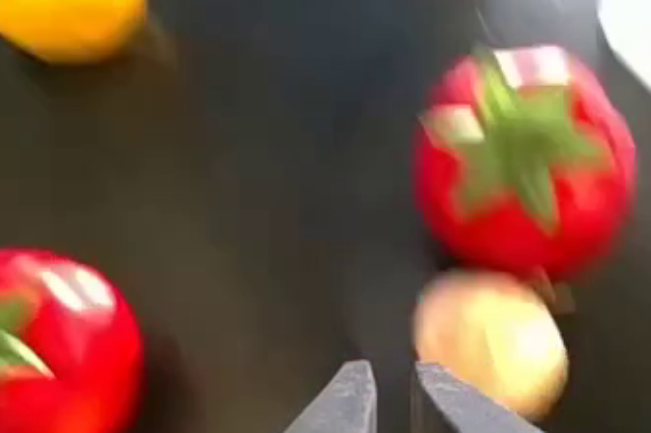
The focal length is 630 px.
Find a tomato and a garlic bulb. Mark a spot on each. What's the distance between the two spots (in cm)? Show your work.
Tomato: pixel (521, 160), depth ≈ 17.7 cm
Garlic bulb: pixel (490, 336), depth ≈ 17.9 cm
Offset in the image plane ≈ 5.0 cm
Depth offset = 17.9 - 17.7 = 0.2 cm
Distance = √(offset in the image plane² + depth offset²) = √(5.0² + 0.2²) = 5.0 cm
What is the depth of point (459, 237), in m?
0.193
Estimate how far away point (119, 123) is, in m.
0.268
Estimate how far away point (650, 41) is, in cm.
26.4
